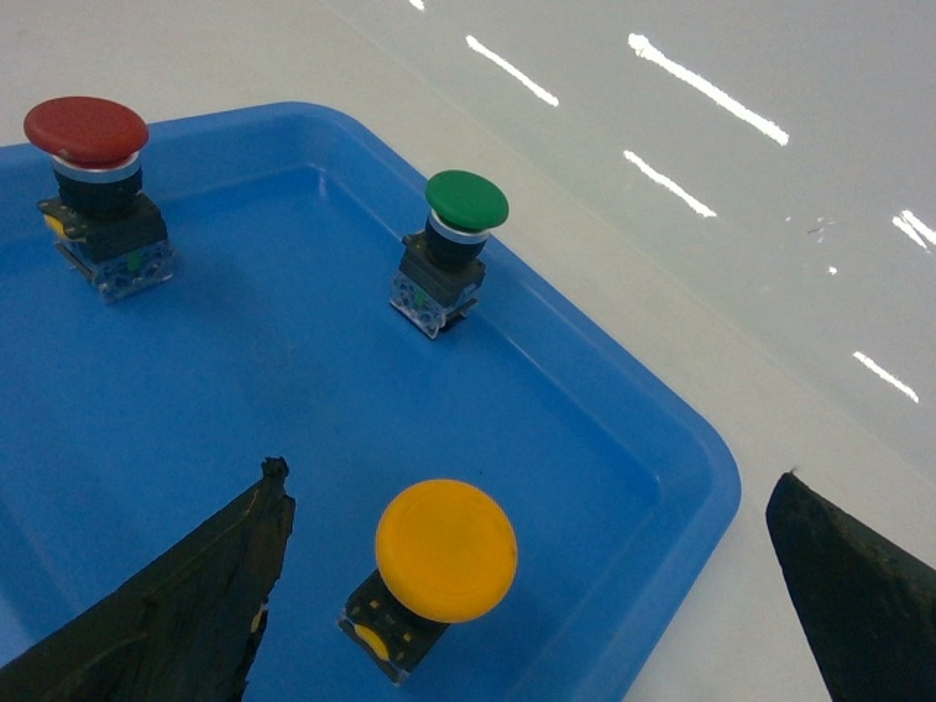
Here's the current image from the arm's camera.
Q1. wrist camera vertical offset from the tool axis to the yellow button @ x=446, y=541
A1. down: 2 inches

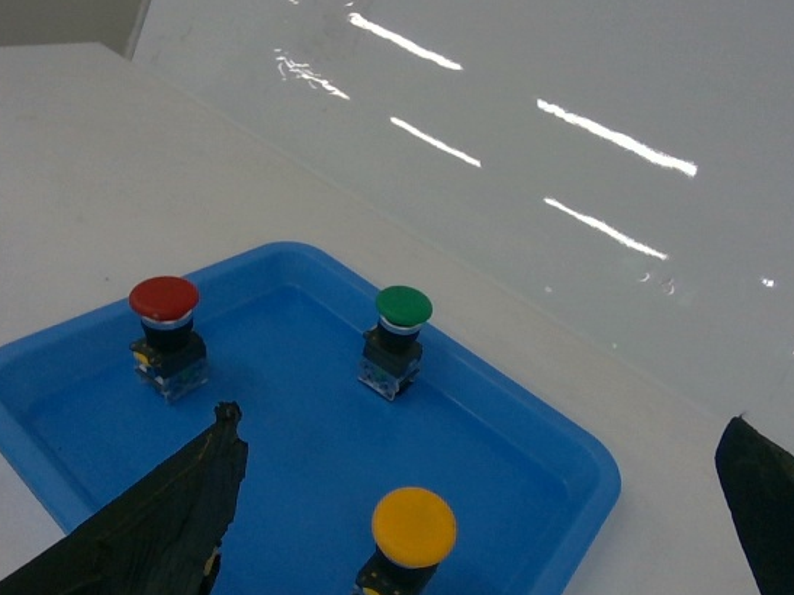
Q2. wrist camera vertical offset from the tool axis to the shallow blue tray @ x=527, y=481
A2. down: 9 inches

